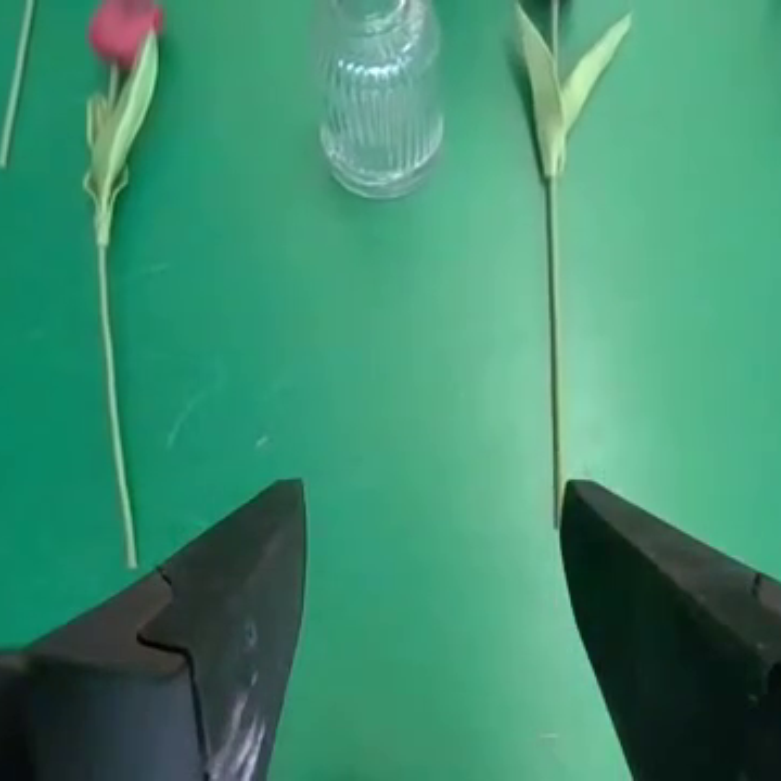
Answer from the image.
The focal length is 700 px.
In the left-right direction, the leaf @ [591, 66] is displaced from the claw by 109 mm right.
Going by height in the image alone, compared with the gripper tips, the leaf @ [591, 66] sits higher.
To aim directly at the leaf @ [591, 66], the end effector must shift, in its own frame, up.
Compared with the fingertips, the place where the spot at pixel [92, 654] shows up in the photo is lower.
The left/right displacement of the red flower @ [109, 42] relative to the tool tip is 156 mm left.
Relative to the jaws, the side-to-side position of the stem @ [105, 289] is 155 mm left.
